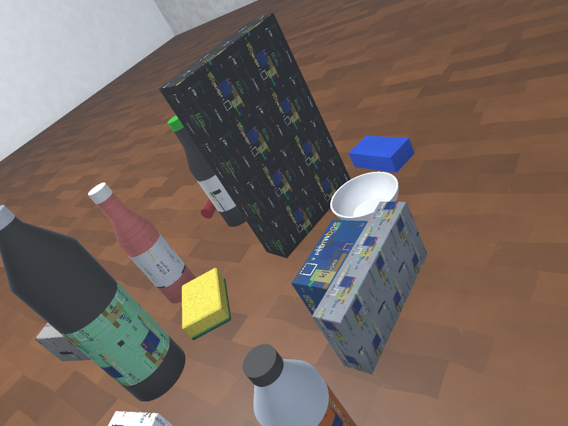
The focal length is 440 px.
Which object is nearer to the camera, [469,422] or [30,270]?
[469,422]

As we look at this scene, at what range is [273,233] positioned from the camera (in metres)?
0.679

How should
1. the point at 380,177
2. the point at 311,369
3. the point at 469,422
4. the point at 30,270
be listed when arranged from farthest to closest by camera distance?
the point at 380,177 > the point at 30,270 > the point at 469,422 > the point at 311,369

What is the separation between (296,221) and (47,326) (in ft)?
1.522

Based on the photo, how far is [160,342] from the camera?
591mm

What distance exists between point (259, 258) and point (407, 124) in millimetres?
393

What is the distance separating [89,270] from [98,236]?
0.671 m

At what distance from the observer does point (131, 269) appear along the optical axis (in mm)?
917

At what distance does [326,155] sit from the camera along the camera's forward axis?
2.405 feet

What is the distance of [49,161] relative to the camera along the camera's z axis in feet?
7.150

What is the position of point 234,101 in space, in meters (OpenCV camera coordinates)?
(-0.068, -0.152, 0.602)

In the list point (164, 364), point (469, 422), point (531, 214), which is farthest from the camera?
point (164, 364)

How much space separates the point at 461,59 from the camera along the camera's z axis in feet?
3.165

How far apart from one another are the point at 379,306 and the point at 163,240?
38.4 cm

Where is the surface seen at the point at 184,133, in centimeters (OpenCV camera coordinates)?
(-17.2, -13.8, 76.2)

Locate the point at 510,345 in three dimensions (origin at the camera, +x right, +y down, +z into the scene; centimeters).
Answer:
(22.3, 13.1, 43.4)

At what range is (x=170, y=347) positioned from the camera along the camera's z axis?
607 mm

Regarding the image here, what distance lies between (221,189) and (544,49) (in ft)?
2.191

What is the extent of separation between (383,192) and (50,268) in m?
0.481

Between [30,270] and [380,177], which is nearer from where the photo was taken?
[30,270]

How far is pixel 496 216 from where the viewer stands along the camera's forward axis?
0.571 metres

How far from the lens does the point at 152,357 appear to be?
57.7cm
